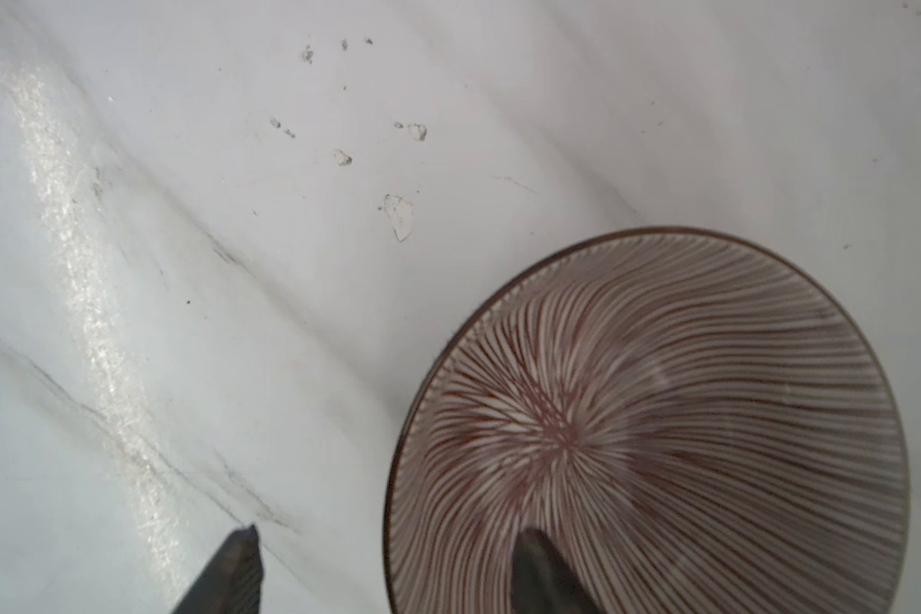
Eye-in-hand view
Question for the scene: gripper goes 7 cm ahead in its facing direction — is the pink ribbed bowl at pixel (679, 431) still beyond it? Return a boolean. Answer: False
Tell me whether the pink ribbed bowl at pixel (679, 431) is left or right of the end effector. Answer in a sentence. Answer: To line up with the pink ribbed bowl at pixel (679, 431), the gripper must shift right.
